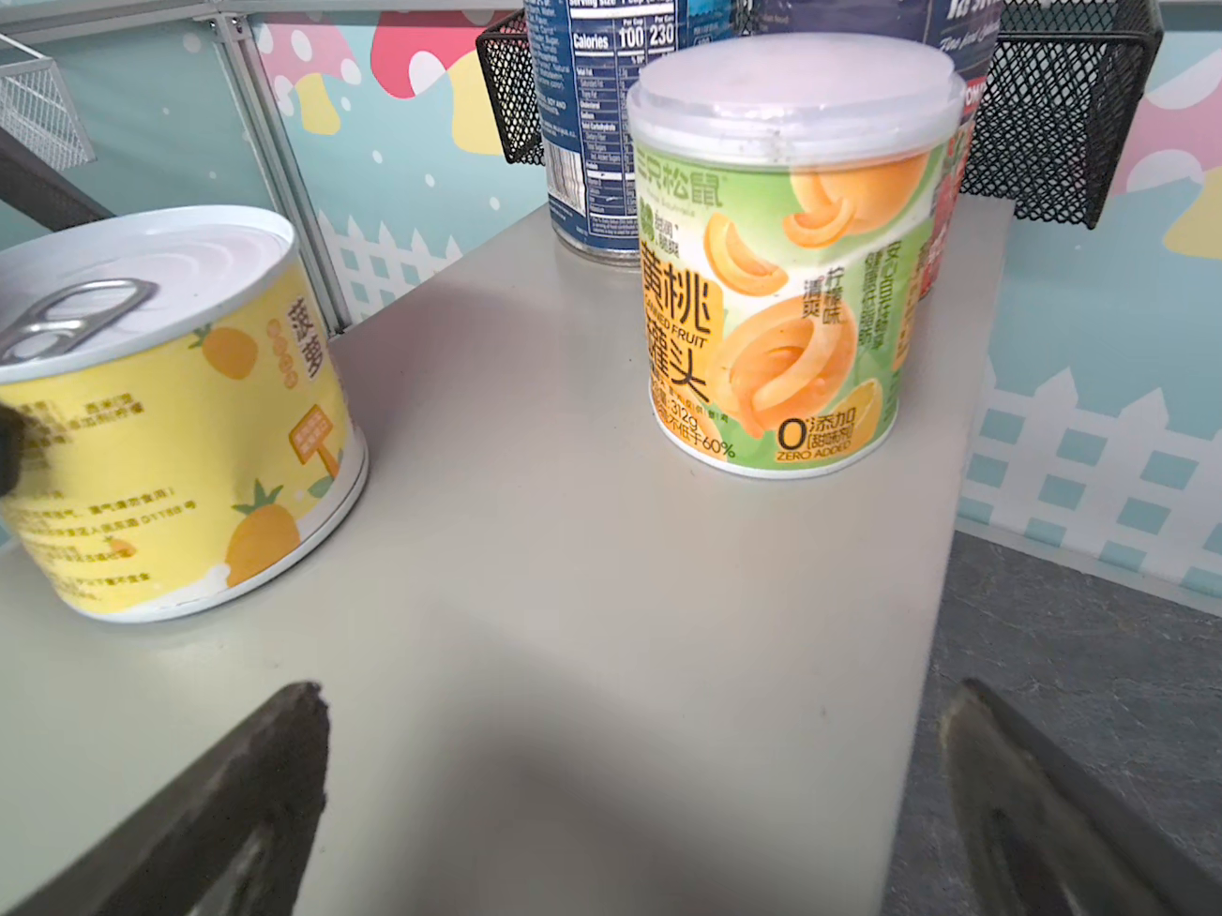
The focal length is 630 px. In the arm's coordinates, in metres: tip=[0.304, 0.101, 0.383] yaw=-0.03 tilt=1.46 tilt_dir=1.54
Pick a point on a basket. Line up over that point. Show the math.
Basket: at (1077, 50)
Where the gripper would land: (632, 808)
Error right in the picture ≈ 0.195 m
Error up in the picture ≈ 0.239 m
Picture right, in the arm's axes = (cos(yaw), sin(yaw)) = (cos(-0.03), sin(-0.03)) = (1.000, -0.030)
Picture up, in the arm's axes = (-sin(yaw), cos(yaw)) = (0.030, 1.000)
Move = error right · picture right + error up · picture up = 0.195 · (1.000, -0.030) + 0.239 · (0.030, 1.000) = (0.202, 0.233) m
New position = tip + move = (0.304, 0.101) + (0.202, 0.233) = (0.506, 0.334) m
Length of the move = √(0.202² + 0.233²) = 0.308 m
Lined up to begin with (within 0.02 m)? 0.308 ≥ 0.02, so no
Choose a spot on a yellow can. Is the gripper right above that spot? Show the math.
Yellow can: at (139, 327)
Where the gripper would land: (632, 808)
Error right in the picture ≈ -0.090 m
Error up in the picture ≈ 0.052 m
Picture right, in the arm's axes = (cos(yaw), sin(yaw)) = (cos(-0.03), sin(-0.03)) = (1.000, -0.030)
Picture up, in the arm's axes = (-sin(yaw), cos(yaw)) = (0.030, 1.000)
Move = error right · picture right + error up · picture up = -0.090 · (1.000, -0.030) + 0.052 · (0.030, 1.000) = (-0.088, 0.055) m
New position = tip + move = (0.304, 0.101) + (-0.088, 0.055) = (0.216, 0.156) m
Length of the move = √((-0.088)² + 0.055²) = 0.104 m
Lined up (within 0.02 m)? 0.104 ≥ 0.02, so no
